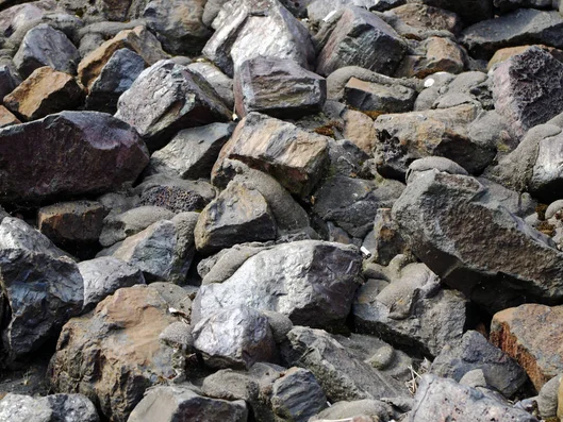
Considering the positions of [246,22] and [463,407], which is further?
[246,22]

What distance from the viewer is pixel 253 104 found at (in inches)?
385

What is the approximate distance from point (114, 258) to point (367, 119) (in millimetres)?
3615

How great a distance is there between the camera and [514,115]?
9.44 m

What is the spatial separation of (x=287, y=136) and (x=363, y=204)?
1.01 m

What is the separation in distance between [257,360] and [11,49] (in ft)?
26.5

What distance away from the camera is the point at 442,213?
6.93 metres

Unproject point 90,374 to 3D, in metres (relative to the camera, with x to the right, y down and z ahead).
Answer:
(-1.41, 1.21, 6.56)

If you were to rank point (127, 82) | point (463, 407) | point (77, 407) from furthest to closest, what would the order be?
point (127, 82), point (77, 407), point (463, 407)

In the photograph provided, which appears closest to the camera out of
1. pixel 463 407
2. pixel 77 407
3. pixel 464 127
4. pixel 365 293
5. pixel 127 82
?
pixel 463 407

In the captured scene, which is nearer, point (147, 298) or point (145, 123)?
point (147, 298)

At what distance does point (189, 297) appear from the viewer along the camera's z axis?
25.2 ft

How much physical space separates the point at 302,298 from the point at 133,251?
200 centimetres

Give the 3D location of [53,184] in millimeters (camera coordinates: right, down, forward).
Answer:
(-2319, -271, 9018)

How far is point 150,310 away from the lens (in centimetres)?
702

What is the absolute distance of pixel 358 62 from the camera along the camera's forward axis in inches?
445

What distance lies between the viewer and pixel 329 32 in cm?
1179

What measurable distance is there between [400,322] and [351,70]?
15.0ft

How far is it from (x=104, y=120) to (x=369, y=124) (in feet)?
9.59

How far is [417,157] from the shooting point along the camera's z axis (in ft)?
29.2

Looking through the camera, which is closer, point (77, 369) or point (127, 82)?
point (77, 369)

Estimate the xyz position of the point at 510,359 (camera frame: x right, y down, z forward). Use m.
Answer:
(1.66, 1.08, 6.48)

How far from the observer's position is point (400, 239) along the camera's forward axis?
26.2 feet
